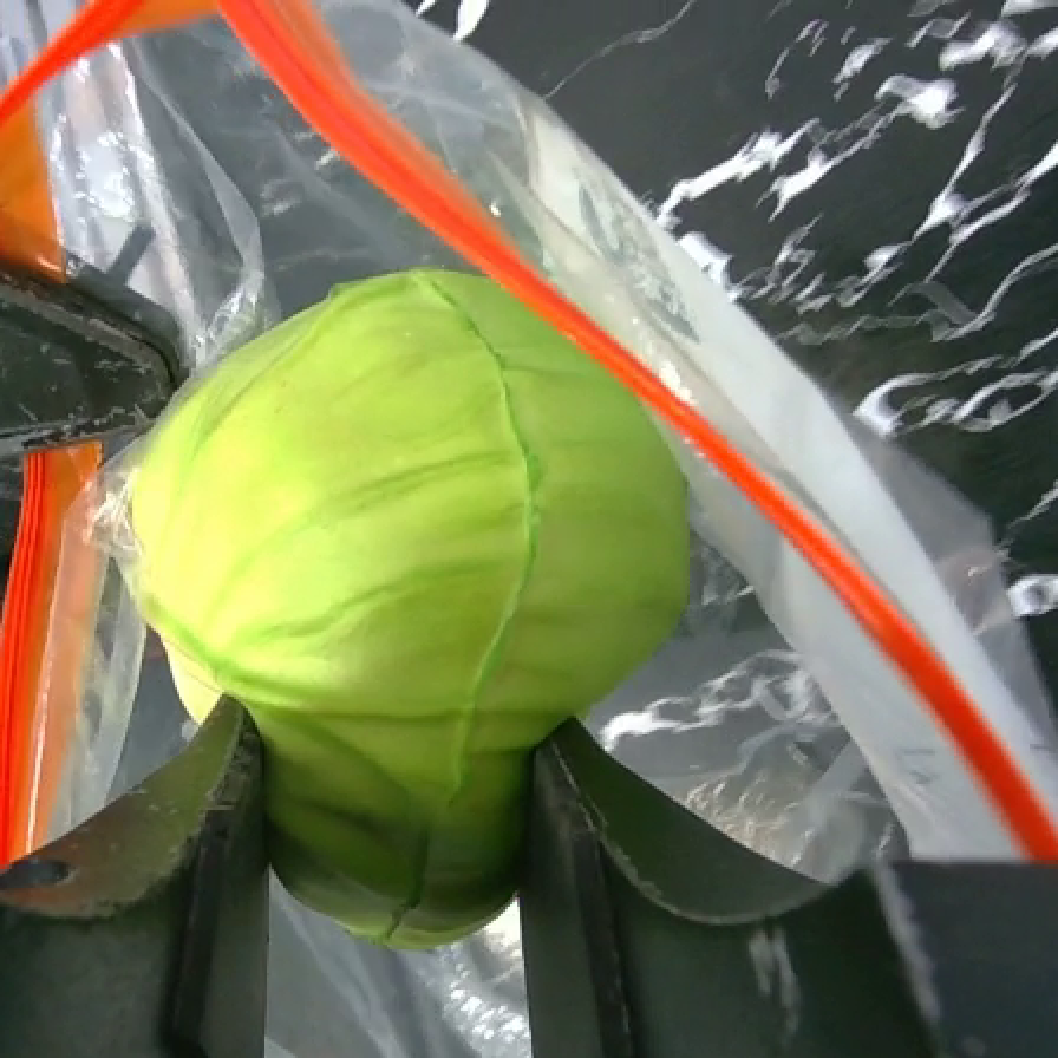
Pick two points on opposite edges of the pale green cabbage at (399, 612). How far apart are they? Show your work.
Real size ≈ 6.4 cm
Opposite edges: (237, 699), (676, 464)
Apparent size = √((676 - 237)² + (699 - 464)²) = 498 px
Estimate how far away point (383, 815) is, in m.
0.11
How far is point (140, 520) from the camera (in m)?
0.13
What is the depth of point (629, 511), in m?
0.11
